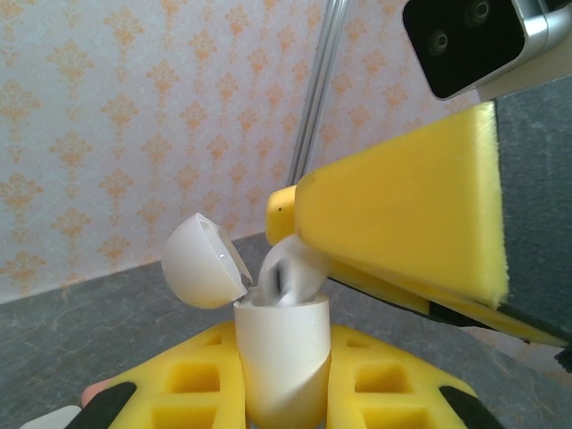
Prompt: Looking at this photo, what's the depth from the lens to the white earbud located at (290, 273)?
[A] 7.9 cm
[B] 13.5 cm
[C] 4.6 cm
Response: [A]

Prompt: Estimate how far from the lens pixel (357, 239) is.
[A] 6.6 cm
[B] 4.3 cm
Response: [A]

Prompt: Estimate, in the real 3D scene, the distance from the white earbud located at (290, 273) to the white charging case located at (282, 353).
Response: 1.7 cm.

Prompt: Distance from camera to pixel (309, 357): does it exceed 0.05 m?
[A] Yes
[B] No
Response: [A]

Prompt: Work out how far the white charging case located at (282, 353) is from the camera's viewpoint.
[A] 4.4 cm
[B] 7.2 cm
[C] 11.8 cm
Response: [B]

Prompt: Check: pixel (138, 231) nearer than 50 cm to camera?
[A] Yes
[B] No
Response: [B]

